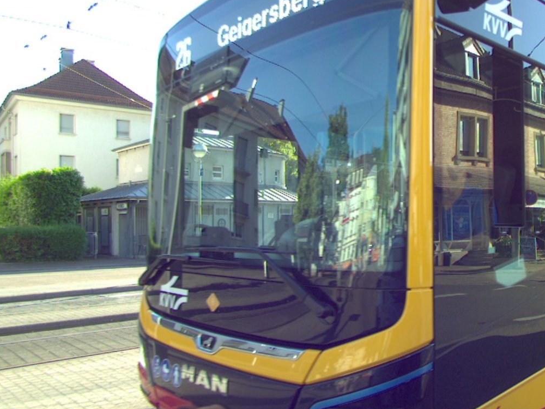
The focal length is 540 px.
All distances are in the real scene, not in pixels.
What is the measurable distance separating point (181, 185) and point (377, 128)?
2179 mm

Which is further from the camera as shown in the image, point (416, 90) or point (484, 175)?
point (484, 175)

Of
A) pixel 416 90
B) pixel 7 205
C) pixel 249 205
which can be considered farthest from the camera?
pixel 7 205

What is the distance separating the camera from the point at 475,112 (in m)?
3.75

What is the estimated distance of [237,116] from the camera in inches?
132

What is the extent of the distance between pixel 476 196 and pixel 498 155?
410 mm

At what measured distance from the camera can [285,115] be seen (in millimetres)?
3001

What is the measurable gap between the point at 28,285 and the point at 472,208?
1305 centimetres

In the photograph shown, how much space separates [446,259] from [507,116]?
949 mm

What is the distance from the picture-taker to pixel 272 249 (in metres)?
2.68

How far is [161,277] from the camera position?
11.9 feet

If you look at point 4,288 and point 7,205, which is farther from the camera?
point 7,205

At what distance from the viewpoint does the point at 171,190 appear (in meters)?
4.11

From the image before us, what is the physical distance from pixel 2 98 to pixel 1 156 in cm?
578

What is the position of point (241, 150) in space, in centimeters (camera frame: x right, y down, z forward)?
(-26, -45, 473)

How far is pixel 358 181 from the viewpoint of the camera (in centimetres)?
461

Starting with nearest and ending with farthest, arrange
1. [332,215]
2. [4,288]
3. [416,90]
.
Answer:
[416,90]
[332,215]
[4,288]

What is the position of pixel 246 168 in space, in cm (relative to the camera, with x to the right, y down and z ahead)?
(-22, -30, 467)

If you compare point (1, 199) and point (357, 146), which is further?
point (1, 199)

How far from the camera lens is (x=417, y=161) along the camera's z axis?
2260mm

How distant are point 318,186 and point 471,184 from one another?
3.27ft

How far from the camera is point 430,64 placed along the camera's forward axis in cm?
219

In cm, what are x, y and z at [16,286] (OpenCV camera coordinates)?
(-619, 191, 1366)
